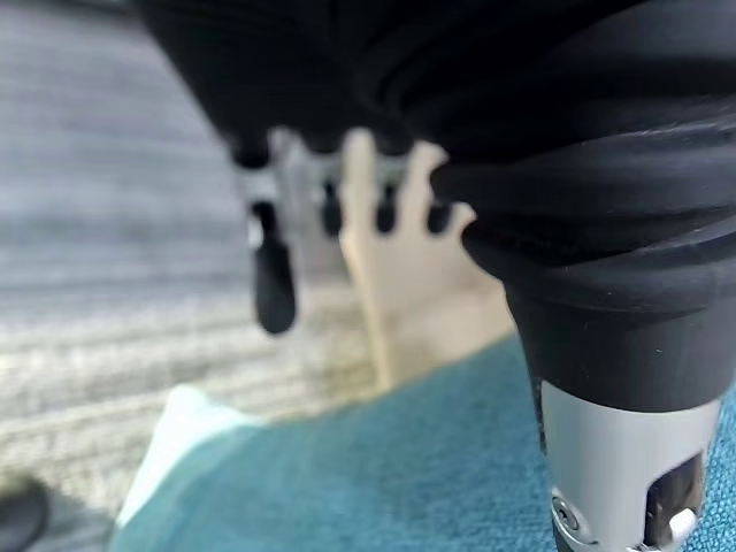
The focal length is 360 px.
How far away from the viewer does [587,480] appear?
3.14 inches

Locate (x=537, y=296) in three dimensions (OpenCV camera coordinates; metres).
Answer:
(0.029, 0.000, 0.064)

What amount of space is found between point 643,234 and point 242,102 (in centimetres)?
8.3

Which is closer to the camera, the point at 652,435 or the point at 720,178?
the point at 720,178

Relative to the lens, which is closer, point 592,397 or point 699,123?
point 699,123

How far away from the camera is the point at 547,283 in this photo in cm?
6.0

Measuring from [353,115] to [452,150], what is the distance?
0.115 ft

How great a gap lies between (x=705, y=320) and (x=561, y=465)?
45 millimetres

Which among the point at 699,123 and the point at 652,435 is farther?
the point at 652,435

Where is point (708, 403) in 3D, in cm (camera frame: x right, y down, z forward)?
(6.2, 2.0, 6.7)

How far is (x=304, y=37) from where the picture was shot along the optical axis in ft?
0.206

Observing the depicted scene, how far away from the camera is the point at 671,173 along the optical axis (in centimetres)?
4.6

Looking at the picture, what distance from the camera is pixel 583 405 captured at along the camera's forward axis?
2.83 inches

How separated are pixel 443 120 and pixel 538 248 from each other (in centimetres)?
2.7

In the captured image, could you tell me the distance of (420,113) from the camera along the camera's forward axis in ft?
0.208

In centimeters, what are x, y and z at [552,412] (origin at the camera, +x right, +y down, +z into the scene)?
(3.9, 2.5, 7.9)

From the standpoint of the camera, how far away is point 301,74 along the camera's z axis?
0.073m

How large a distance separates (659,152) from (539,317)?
0.104ft

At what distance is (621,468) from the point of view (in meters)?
0.074

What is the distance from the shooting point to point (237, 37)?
0.064 m

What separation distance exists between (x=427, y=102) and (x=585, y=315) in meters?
0.045
